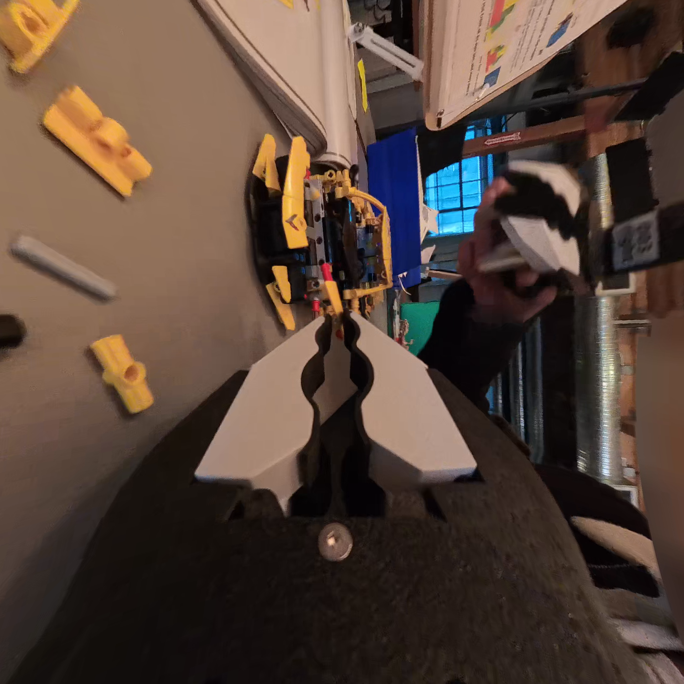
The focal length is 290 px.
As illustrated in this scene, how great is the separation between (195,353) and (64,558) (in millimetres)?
72

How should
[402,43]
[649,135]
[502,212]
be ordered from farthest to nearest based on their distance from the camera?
1. [402,43]
2. [649,135]
3. [502,212]

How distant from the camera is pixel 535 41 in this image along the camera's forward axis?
15.92 inches

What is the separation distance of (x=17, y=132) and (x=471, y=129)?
6405 mm

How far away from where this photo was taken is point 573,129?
10.852 ft

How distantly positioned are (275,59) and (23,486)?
23.6 cm

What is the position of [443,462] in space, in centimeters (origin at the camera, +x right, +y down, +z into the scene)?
(2.4, 2.8, 6.7)

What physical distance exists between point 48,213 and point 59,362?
0.039m

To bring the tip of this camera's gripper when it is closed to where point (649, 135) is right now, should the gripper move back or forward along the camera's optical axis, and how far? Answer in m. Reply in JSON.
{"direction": "forward", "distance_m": 0.537}

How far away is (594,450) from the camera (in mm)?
3003

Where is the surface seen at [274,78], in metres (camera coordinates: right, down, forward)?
(-0.041, -0.160, 0.174)

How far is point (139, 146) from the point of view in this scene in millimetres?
102

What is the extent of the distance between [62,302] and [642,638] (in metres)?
0.468

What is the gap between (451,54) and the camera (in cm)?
36.3

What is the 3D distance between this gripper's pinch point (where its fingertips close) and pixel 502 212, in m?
0.155

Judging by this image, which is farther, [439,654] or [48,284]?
[48,284]

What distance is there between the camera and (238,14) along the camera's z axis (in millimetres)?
150

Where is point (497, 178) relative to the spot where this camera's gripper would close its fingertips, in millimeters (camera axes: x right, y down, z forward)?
(122, -114, 72)

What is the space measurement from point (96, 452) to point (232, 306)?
0.084 metres

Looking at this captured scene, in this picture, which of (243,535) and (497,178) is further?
(497,178)

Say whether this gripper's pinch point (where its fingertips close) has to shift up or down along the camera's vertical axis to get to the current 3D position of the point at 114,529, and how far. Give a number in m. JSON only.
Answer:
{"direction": "down", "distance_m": 0.050}

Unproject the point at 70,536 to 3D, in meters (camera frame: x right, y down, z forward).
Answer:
(-0.074, 0.053, 0.078)

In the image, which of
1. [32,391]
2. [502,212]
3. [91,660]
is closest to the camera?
[91,660]

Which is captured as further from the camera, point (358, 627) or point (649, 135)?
point (649, 135)

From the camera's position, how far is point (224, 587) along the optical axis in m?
0.044

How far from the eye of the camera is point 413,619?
4.1 centimetres

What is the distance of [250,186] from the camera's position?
0.164m
